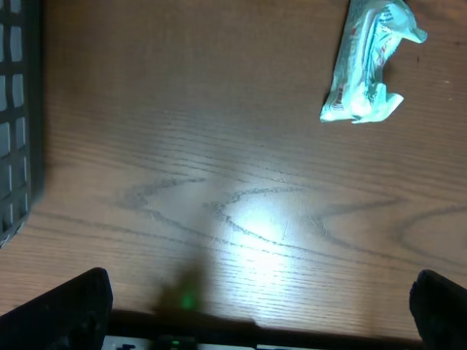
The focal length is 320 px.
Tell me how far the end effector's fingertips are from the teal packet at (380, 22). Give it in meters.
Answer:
0.236m
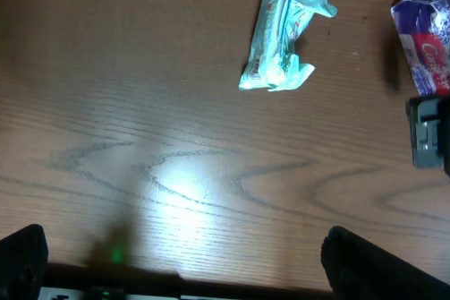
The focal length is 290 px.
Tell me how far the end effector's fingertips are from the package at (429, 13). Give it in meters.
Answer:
0.305m
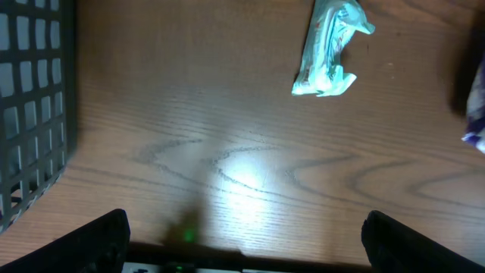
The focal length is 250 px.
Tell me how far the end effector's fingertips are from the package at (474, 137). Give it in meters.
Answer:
0.330m
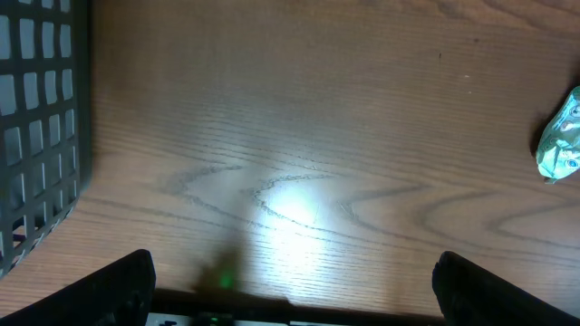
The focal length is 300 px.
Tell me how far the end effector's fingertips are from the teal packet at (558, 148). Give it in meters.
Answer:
0.344m
